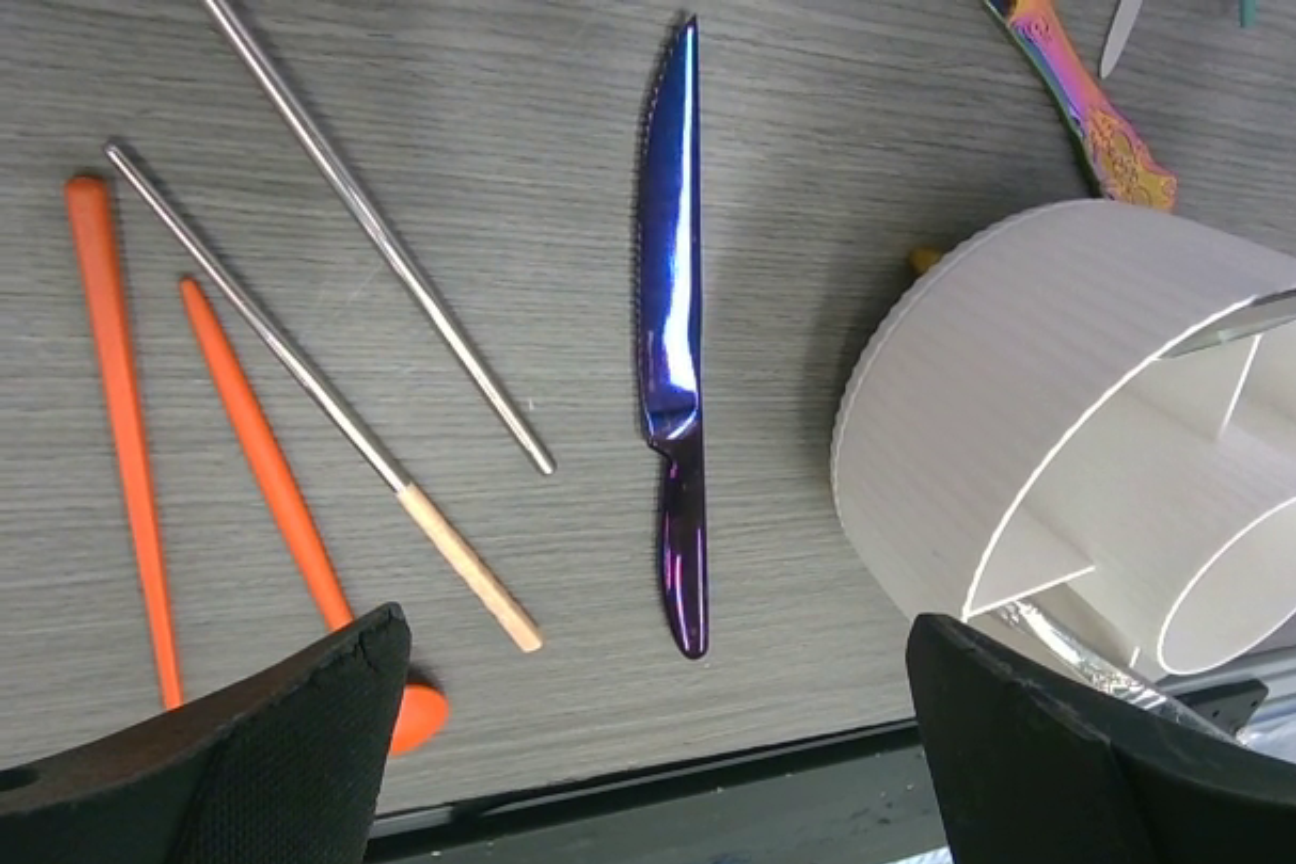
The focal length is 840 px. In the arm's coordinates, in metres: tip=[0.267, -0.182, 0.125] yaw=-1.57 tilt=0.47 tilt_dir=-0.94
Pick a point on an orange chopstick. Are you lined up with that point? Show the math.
Orange chopstick: at (88, 193)
Spot straight below the gripper: (516, 367)
Error right in the image ≈ -0.085 m
Error up in the image ≈ 0.056 m
Image right, in the arm's axes = (cos(yaw), sin(yaw)) = (cos(-1.57), sin(-1.57)) = (0.001, -1.000)
Image up, in the arm's axes = (-sin(yaw), cos(yaw)) = (1.000, 0.001)
Move = error right * image right + error up * image up = -0.085 * (0.001, -1.000) + 0.056 * (1.000, 0.001) = (0.056, 0.085) m
Goal = tip + move = (0.267, -0.182) + (0.056, 0.085) = (0.323, -0.097) m
Length of the move = sqrt(0.056^2 + 0.085^2) = 0.102 m
Lined up (within 0.02 m)? 0.102 >= 0.02, so no
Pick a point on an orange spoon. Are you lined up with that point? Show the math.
Orange spoon: at (423, 705)
Spot straight below the gripper: (516, 367)
Error right in the image ≈ -0.044 m
Error up in the image ≈ -0.114 m
Image right, in the arm's axes = (cos(yaw), sin(yaw)) = (cos(-1.57), sin(-1.57)) = (0.001, -1.000)
Image up, in the arm's axes = (-sin(yaw), cos(yaw)) = (1.000, 0.001)
Move = error right * image right + error up * image up = -0.044 * (0.001, -1.000) + (-0.114) * (1.000, 0.001) = (-0.114, 0.044) m
Goal = tip + move = (0.267, -0.182) + (-0.114, 0.044) = (0.153, -0.138) m
Length of the move = sqrt((-0.114)^2 + 0.044^2) = 0.122 m
Lined up (within 0.02 m)? 0.122 >= 0.02, so no
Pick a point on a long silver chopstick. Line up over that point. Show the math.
Long silver chopstick: at (423, 513)
Spot straight below the gripper: (516, 367)
Error right in the image ≈ -0.032 m
Error up in the image ≈ -0.040 m
Image right, in the arm's axes = (cos(yaw), sin(yaw)) = (cos(-1.57), sin(-1.57)) = (0.001, -1.000)
Image up, in the arm's axes = (-sin(yaw), cos(yaw)) = (1.000, 0.001)
Move = error right * image right + error up * image up = -0.032 * (0.001, -1.000) + (-0.040) * (1.000, 0.001) = (-0.040, 0.032) m
Goal = tip + move = (0.267, -0.182) + (-0.040, 0.032) = (0.227, -0.150) m
Length of the move = sqrt((-0.040)^2 + 0.032^2) = 0.051 m
Lined up before the move (within 0.02 m)? 0.051 >= 0.02, so no
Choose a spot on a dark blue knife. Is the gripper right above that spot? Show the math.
Dark blue knife: at (671, 161)
Spot straight below the gripper: (516, 367)
Error right in the image ≈ 0.044 m
Error up in the image ≈ 0.053 m
Image right, in the arm's axes = (cos(yaw), sin(yaw)) = (cos(-1.57), sin(-1.57)) = (0.001, -1.000)
Image up, in the arm's axes = (-sin(yaw), cos(yaw)) = (1.000, 0.001)
Move = error right * image right + error up * image up = 0.044 * (0.001, -1.000) + 0.053 * (1.000, 0.001) = (0.053, -0.044) m
Goal = tip + move = (0.267, -0.182) + (0.053, -0.044) = (0.320, -0.226) m
Length of the move = sqrt(0.053^2 + (-0.044)^2) = 0.069 m
Lined up (within 0.02 m)? 0.069 >= 0.02, so no
